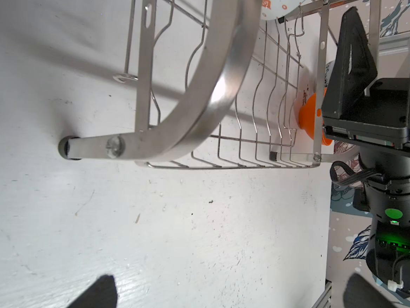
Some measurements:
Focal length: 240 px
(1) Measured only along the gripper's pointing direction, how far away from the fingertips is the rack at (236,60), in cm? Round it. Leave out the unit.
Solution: 2
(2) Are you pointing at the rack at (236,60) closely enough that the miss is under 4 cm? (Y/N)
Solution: N
